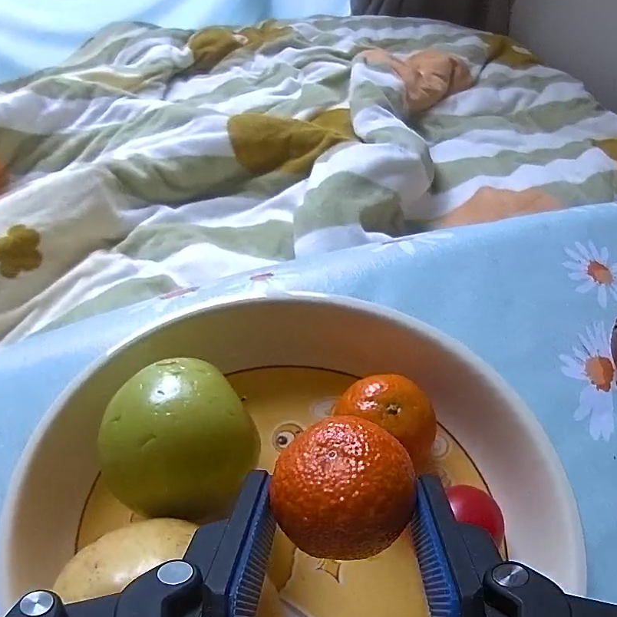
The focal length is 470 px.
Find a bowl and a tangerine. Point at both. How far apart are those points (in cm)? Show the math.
Bowl: pixel (494, 430), depth ≈ 17.0 cm
Tangerine: pixel (345, 478), depth ≈ 10.2 cm
Offset across the image ≈ 5.6 cm
Depth offset = 17.0 − 10.2 = 6.8 cm
Distance = √(offset across the image² + depth offset²) = √(5.6² + 6.8²) = 8.8 cm
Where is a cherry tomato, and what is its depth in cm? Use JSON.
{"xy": [473, 506], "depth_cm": 15.0}
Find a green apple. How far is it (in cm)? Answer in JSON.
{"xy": [179, 437], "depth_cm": 13.4}
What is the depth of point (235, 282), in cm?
24.1
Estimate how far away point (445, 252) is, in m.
0.255
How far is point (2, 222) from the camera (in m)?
0.439
